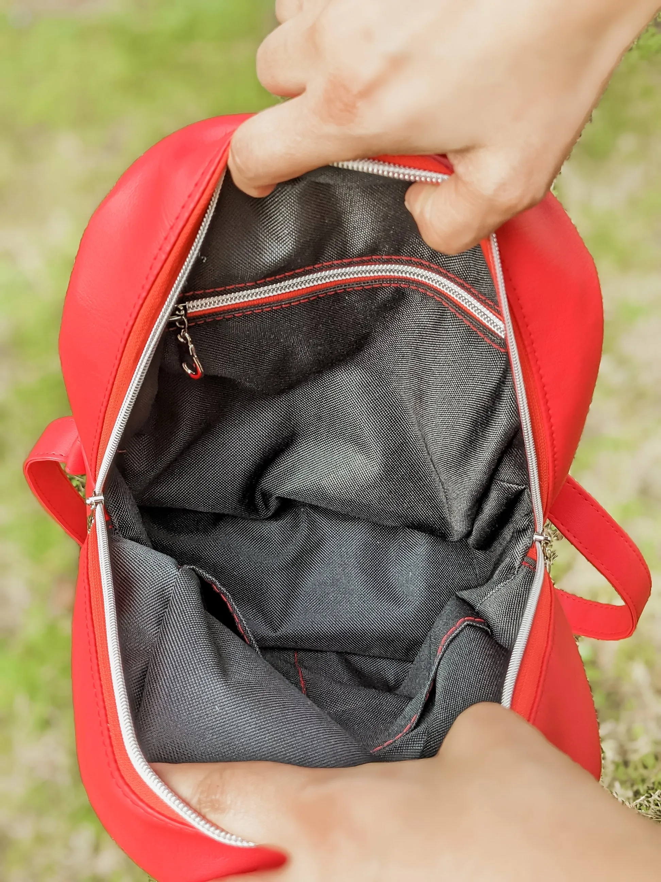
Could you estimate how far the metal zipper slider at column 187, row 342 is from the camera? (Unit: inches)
roughly 19.0 in
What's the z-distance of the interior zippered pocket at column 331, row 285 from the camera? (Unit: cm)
roughly 48.2 cm
